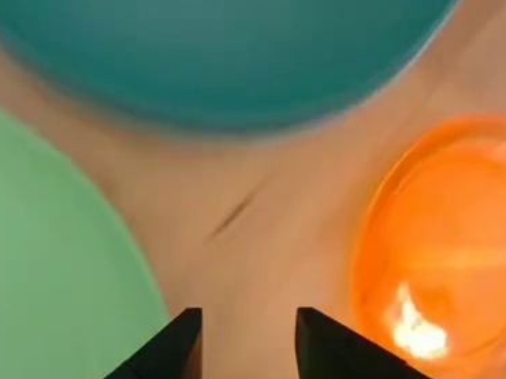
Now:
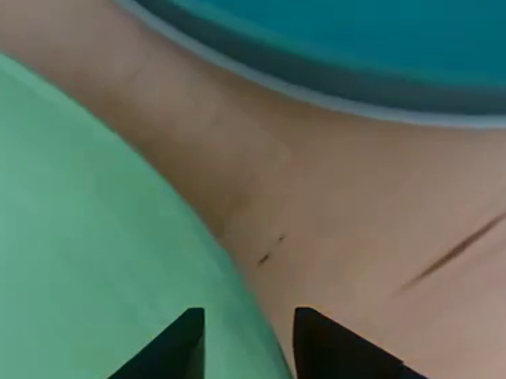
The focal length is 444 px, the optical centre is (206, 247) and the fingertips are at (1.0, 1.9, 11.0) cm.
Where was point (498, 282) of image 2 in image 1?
[259, 233]
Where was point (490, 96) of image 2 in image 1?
[237, 127]
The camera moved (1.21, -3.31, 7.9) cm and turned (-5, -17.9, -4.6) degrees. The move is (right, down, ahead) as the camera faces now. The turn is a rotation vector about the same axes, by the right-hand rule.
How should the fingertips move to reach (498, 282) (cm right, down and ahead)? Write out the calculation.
In image 1: (259, 233)
Lens distortion: small
With the camera's turn undone = (259, 233) rotated by (5, 17.9, 4.6) degrees = (414, 201)
Shift in x = 414 - 498 = -84 px
Pixels from centre = 414 - 206 = 208 px
Depth = (focal length * move right - pixels from centre * move ahead) / shift = (444 * 1.21 - 208 * 7.9) / (-84) = (537.24 - 1643.2) / (-84) = -1105.96 / (-84) = 13.2 cm
Right of the camera = (x - centre x) * depth / focal length = (498 - 206) * 13.2 / 444 = 8.7 cm
Down from the camera = (y - centre y) * depth / focal length = (282 - 247) * 13.2 / 444 = 1.0 cm
From the fingertips = (right, down, depth) - fingertips = (8.7, 1.0, 13.2) - (1.0, 1.9, 11.0) = (7.7, -0.9, 2.2) cm
Between the fingers? no
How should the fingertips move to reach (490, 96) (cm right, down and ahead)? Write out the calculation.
In image 1: (237, 127)
Lens distortion: small
With the camera's turn undone = (237, 127) rotated by (5, 17.9, 4.6) degrees = (400, 82)
Shift in x = 400 - 490 = -90 px
Pixels from centre = 400 - 206 = 194 px
Depth = (focal length * move right - pixels from centre * move ahead) / shift = (444 * 1.21 - 194 * 7.9) / (-90) = (537.24 - 1532.6) / (-90) = -995.36 / (-90) = 11.1 cm
Right of the camera = (x - centre x) * depth / focal length = (490 - 206) * 11.1 / 444 = 7.1 cm
Down from the camera = (y - centre y) * depth / focal length = (96 - 247) * 11.1 / 444 = -3.8 cm
From the fingertips = (right, down, depth) - fingertips = (7.1, -3.8, 11.1) - (1.0, 1.9, 11.0) = (6.1, -5.7, 0.1) cm
Between the fingers? no
